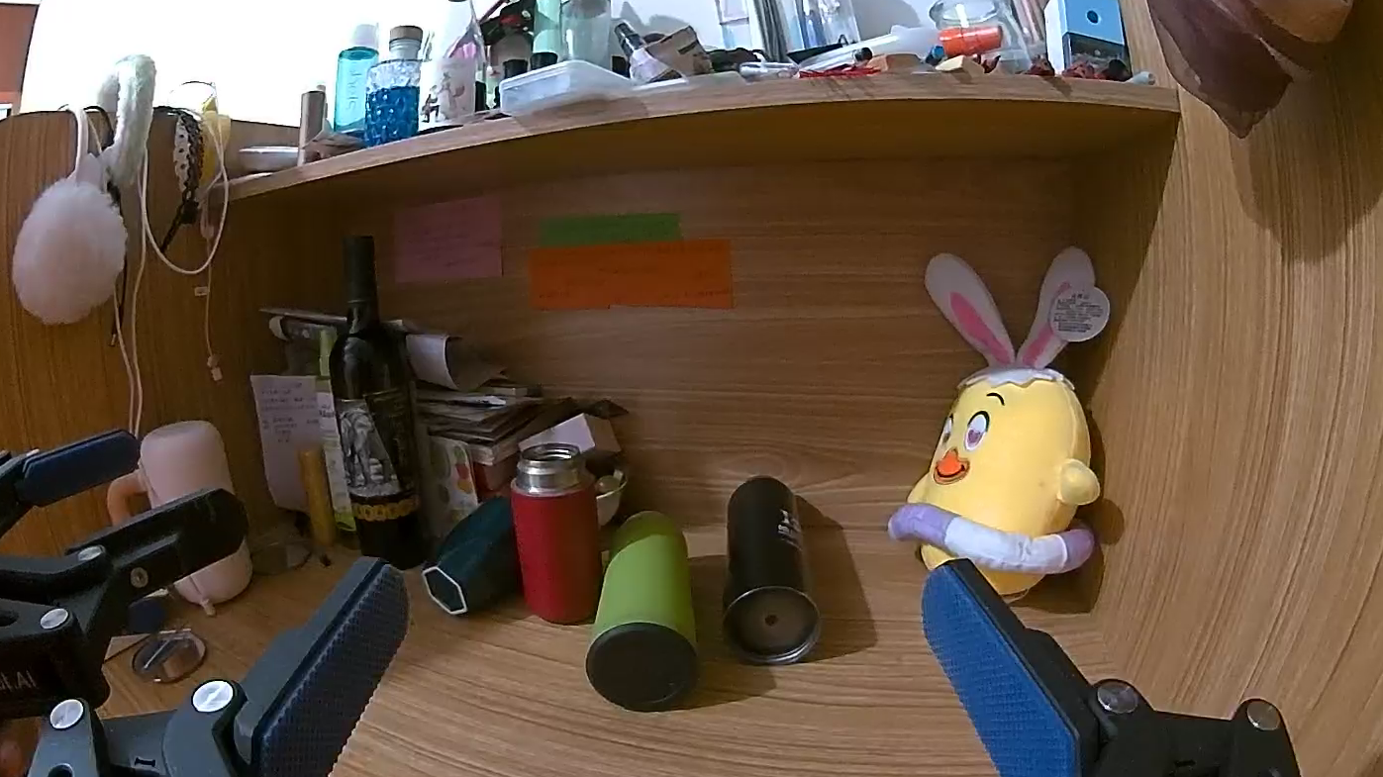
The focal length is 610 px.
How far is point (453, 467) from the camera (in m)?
0.545
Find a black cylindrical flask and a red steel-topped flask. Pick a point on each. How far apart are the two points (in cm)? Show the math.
Black cylindrical flask: pixel (771, 575), depth ≈ 37.9 cm
Red steel-topped flask: pixel (558, 545), depth ≈ 41.3 cm
Gap across the image ≈ 14.3 cm
Depth gap = 41.3 - 37.9 = 3.4 cm
Straight-line distance = √(gap across the image² + depth gap²) = √(14.3² + 3.4²) = 14.7 cm
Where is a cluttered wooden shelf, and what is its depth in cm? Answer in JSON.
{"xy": [705, 115], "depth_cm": 32.4}
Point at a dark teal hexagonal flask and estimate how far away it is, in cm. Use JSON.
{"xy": [469, 567], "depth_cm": 42.4}
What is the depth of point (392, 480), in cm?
48.7
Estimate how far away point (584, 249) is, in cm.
58.5
